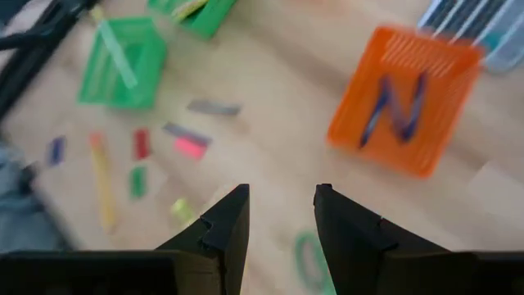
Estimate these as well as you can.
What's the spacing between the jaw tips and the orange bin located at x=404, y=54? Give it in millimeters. 308 millimeters
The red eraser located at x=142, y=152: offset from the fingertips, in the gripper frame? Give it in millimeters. Left: 205 millimeters; down: 102 millimeters; forward: 313 millimeters
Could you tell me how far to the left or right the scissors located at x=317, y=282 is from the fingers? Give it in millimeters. Right: 59 millimeters
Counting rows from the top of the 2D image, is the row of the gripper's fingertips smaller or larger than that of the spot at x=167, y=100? Larger
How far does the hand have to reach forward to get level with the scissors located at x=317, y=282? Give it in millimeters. 151 millimeters
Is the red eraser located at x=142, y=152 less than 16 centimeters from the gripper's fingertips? No
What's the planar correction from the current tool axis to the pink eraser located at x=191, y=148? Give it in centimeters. Left: 11.7 centimeters; down: 8.8 centimeters
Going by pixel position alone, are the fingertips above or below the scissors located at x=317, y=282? Above
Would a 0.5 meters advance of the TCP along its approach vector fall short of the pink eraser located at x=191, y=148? No
